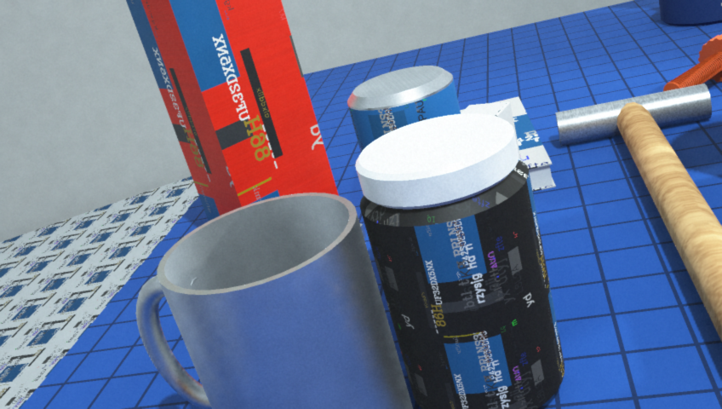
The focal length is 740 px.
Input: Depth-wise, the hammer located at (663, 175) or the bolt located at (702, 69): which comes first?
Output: the hammer
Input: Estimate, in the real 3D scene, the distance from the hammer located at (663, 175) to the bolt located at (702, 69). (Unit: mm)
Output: about 199 mm
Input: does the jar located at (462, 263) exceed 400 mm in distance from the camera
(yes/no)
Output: no
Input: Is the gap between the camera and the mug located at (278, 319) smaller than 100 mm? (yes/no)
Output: no
